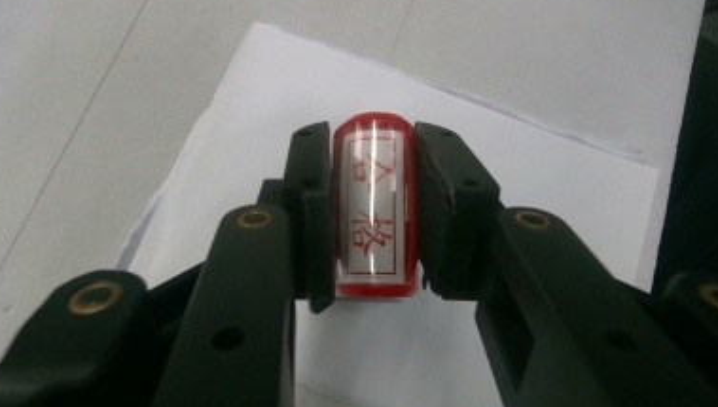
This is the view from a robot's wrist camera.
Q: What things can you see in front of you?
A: Black gripper fingers, a red cylinder with a white label, white paper and a pale surface.
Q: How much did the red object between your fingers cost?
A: I can't tell its price from the photo.
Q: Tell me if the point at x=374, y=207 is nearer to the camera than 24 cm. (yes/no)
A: Yes.
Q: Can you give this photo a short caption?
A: A black gripper holds a small red cylinder with a white label above some white paper.
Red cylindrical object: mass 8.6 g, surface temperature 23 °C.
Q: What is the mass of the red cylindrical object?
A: 8.6 g
